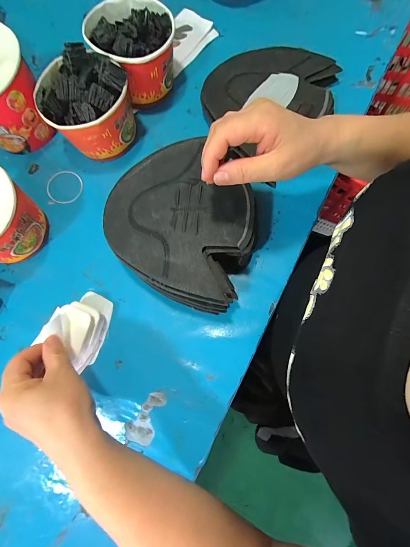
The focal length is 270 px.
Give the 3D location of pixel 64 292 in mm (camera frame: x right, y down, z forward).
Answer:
(-193, 26, 369)

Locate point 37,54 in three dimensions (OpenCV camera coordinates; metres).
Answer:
(-0.289, -0.376, 0.463)

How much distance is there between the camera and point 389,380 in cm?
15.8

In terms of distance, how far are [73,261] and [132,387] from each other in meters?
0.188

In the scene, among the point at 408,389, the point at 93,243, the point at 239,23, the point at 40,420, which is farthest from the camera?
the point at 239,23

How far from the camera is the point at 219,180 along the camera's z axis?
25.4 centimetres

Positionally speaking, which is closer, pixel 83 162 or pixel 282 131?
pixel 282 131

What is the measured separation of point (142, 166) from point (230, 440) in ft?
3.472

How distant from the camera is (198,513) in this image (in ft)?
0.748

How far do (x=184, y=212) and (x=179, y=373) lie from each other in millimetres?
201

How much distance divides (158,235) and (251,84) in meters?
0.283

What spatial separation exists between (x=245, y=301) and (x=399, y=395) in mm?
216

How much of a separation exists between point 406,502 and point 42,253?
1.435 feet

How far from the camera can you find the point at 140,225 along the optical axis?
1.059 feet

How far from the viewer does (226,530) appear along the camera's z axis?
0.741ft

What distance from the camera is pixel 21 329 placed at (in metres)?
0.357

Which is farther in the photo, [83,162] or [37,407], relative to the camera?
[83,162]

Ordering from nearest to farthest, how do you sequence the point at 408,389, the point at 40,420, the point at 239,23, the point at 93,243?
the point at 408,389 < the point at 40,420 < the point at 93,243 < the point at 239,23

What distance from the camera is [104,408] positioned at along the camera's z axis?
0.334 m

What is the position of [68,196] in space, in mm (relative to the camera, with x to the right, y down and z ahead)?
(-202, -114, 398)

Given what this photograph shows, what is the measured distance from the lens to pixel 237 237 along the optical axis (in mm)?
312

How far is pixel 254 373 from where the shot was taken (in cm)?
41.6

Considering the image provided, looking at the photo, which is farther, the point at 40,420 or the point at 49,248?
the point at 49,248
